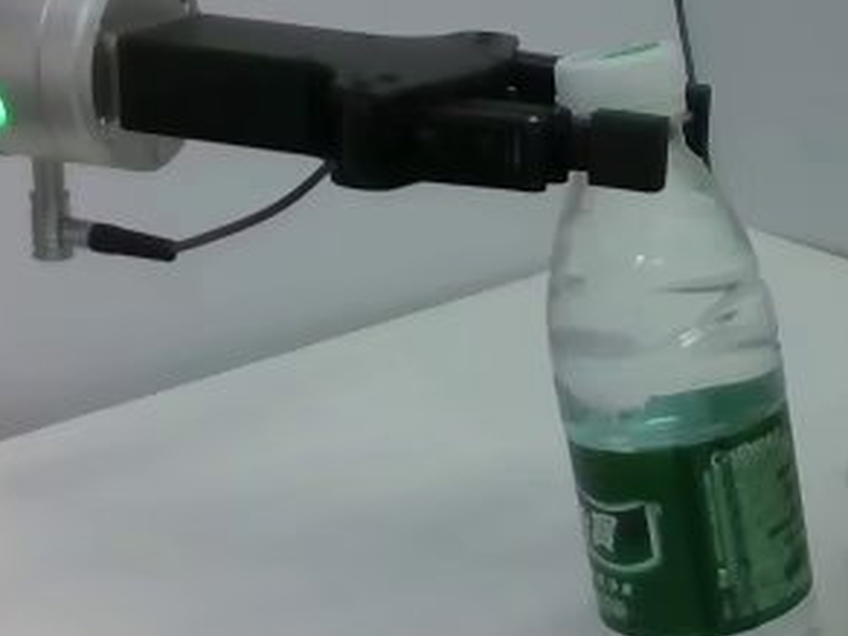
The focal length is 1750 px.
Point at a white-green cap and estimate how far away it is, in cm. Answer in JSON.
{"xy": [640, 76], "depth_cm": 43.3}
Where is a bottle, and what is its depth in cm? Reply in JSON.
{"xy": [663, 323], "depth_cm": 45.1}
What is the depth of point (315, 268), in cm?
88.7
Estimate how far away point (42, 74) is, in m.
0.437
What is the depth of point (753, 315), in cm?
46.1
